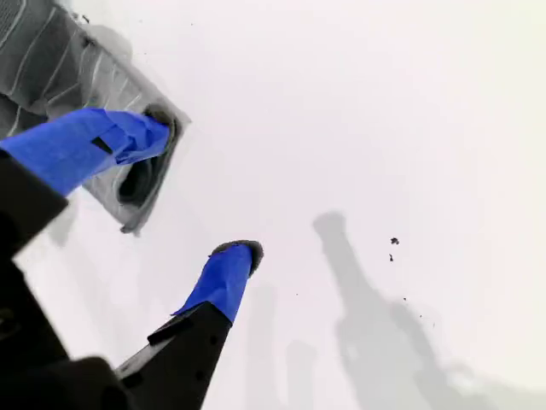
Question: how about point (397, 308), is it farther than 0.09 meters from the camera
Answer: yes

Question: how about point (362, 266), is it farther than 0.4 meters from the camera
Answer: no

Question: how about point (394, 95), is it farther than 0.3 meters from the camera
Answer: no

Question: how about point (508, 88), is it farther than 0.08 meters from the camera
Answer: yes

Question: how about point (426, 161), is it farther than 0.5 meters from the camera
Answer: no

Question: how about point (135, 18), is it farther than 0.4 meters from the camera
Answer: no

Question: Quick check: how far is point (135, 18) from point (426, 161) in m?
Answer: 0.231 meters

